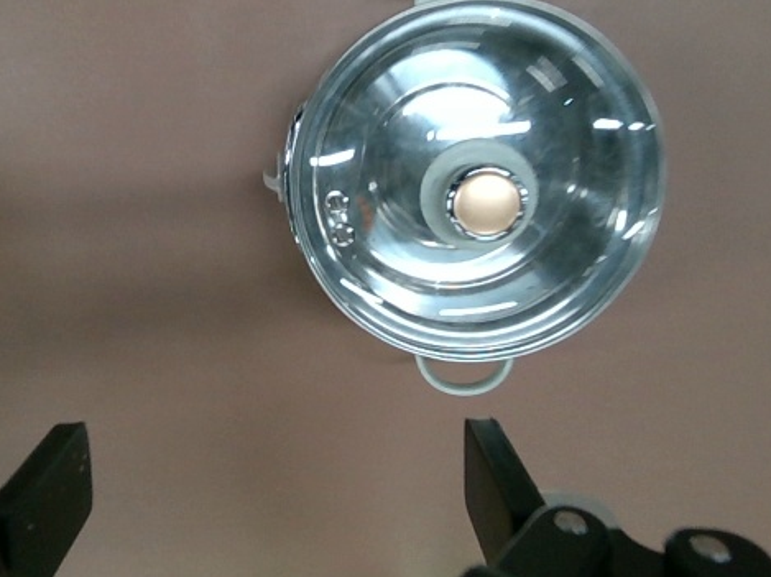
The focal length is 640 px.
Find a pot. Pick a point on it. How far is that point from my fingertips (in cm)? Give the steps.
Where the fingertips would meet: pixel (277, 431), depth ~ 16.4 cm
Pot: pixel (470, 176), depth ~ 36.6 cm
Ahead = object depth - fingertip depth = 36.6 - 16.4 = 20.2 cm
Right of the fingertips ~ 9.8 cm
Down from the fingertips ~ -7.3 cm
Straight-line distance = sqrt(ahead**2 + right**2 + down**2) = sqrt(20.2**2 + 9.8**2 + (-7.3)**2) = 23.6 cm
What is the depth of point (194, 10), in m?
0.54
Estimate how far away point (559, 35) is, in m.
0.41
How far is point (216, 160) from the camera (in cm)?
55.6
